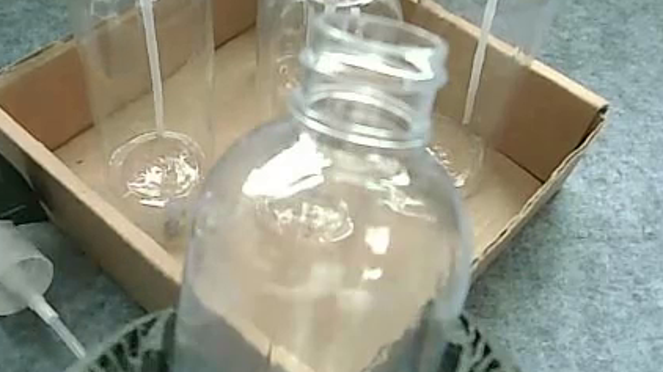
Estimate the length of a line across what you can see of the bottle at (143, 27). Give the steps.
True size ~ 3.9 cm
Edges: (74, 32), (210, 24)
Size in pixels = sqrt((210 - 74)**2 + (32 - 24)**2) = 136 px
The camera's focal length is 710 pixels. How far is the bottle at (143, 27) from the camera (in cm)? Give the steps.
Distance from the camera = focal length * true size / size in pixels = 710 * 3.9 / 136 = 20.4 cm
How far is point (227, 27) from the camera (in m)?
0.303
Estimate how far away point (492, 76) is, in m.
0.230
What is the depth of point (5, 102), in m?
0.239
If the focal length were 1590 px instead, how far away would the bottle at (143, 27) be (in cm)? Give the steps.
Distance from the camera = focal length * true size / size in pixels = 1590 * 3.9 / 136 = 45.6 cm
